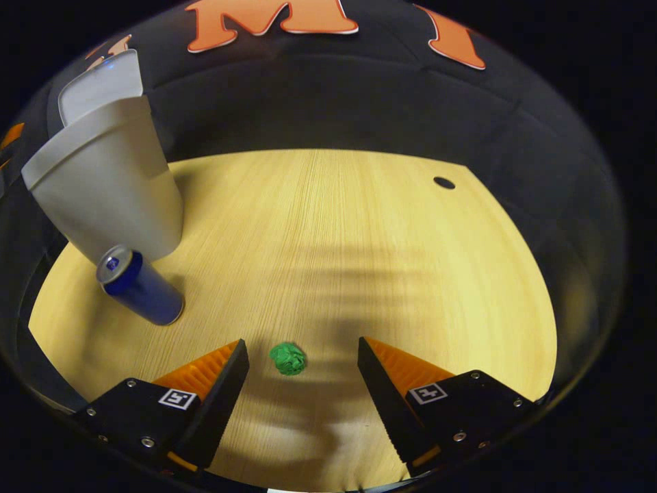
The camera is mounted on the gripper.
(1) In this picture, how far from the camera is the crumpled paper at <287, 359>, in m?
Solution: Roughly 0.165 meters.
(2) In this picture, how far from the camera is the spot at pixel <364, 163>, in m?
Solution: Roughly 0.419 meters.
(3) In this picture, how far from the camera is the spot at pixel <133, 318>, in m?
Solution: Roughly 0.175 meters.
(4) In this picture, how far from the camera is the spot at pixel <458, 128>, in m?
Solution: Roughly 0.375 meters.
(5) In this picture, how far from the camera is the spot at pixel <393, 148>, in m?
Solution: Roughly 0.452 meters.
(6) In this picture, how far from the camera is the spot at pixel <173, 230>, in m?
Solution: Roughly 0.250 meters.
